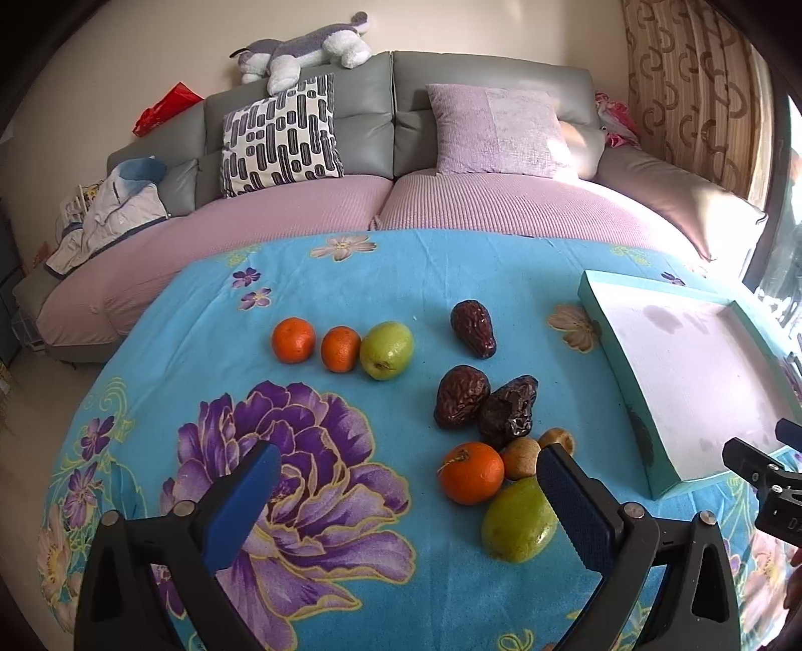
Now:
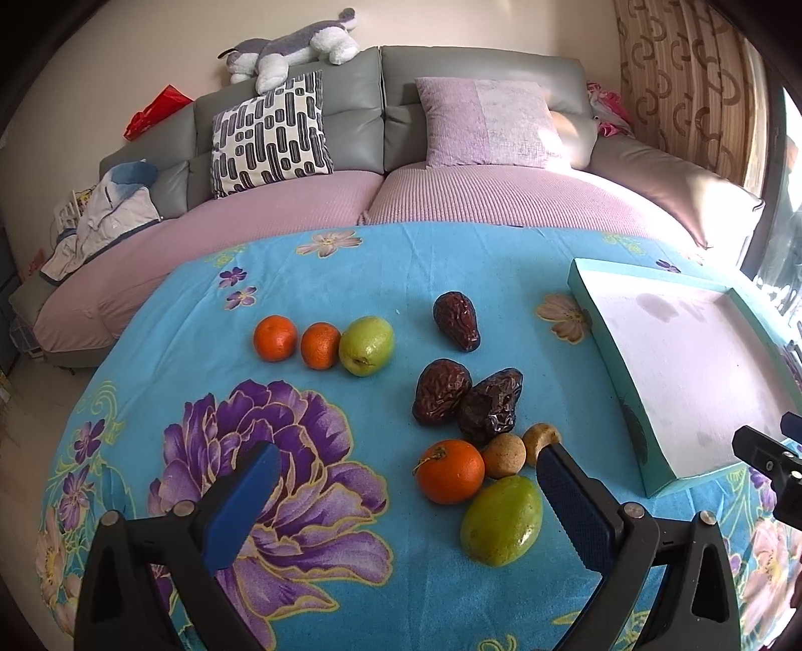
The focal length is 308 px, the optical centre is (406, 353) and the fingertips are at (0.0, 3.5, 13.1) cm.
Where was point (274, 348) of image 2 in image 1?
[292, 350]
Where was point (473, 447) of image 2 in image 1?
[494, 449]
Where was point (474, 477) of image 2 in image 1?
[496, 478]
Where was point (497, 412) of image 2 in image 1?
[517, 416]
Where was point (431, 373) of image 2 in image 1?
[452, 379]
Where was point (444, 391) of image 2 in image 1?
[465, 396]
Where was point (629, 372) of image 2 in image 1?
[637, 381]
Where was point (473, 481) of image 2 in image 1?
[494, 482]
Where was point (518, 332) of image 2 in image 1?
[531, 340]
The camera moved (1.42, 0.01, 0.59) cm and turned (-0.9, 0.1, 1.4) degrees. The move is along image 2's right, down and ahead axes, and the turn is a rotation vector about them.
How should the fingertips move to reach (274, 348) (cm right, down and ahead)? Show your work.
In image 1: (292, 350)
Lens distortion: too large to triangulate
Estimated depth ≈ 23.2 cm
Right of the camera ≈ -10.6 cm
Down from the camera ≈ -0.4 cm
From the fingertips = (right, down, depth) - fingertips = (-10.6, -0.4, 23.2) - (0.0, 3.5, 13.1) = (-10.6, -3.9, 10.1) cm
Between the fingers? no
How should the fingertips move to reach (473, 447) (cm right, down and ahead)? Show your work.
In image 1: (494, 449)
Lens distortion: too large to triangulate
Estimated depth ≈ 15.7 cm
Right of the camera ≈ 3.6 cm
Down from the camera ≈ 5.0 cm
From the fingertips = (right, down, depth) - fingertips = (3.6, 5.0, 15.7) - (0.0, 3.5, 13.1) = (3.6, 1.5, 2.6) cm
Between the fingers? no
